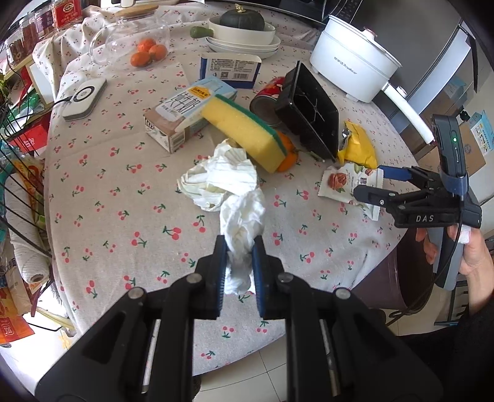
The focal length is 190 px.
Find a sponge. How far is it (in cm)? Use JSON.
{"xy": [239, 124], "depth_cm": 16.6}
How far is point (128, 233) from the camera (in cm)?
16.0
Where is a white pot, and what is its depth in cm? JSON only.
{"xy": [347, 55], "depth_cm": 29.5}
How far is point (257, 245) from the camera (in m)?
0.10
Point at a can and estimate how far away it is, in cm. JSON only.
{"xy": [263, 102], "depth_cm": 22.9}
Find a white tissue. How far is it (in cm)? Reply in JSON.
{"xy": [242, 212], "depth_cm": 12.1}
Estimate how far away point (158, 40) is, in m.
0.30
